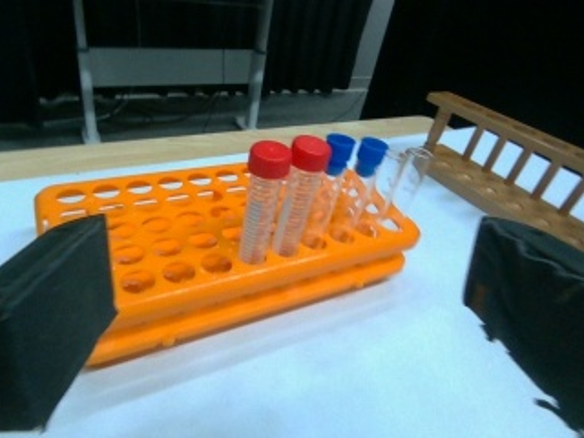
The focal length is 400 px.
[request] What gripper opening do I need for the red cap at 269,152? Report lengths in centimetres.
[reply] 2.1cm
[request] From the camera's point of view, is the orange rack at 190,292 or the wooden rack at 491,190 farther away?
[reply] The wooden rack
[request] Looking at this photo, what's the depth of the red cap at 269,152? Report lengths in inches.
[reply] 7.8in
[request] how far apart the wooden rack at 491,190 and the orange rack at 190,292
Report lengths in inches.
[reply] 14.6in
